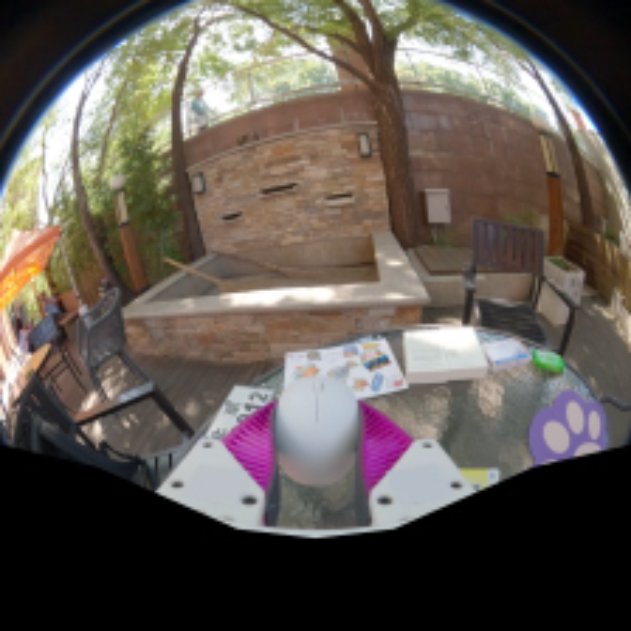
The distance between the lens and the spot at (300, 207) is 2.9 m.
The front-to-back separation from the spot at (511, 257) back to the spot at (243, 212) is 2.0 m.
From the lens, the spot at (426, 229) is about 2.9 m away.
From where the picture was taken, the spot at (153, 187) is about 2.4 m away.
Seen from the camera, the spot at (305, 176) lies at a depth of 2.7 m.
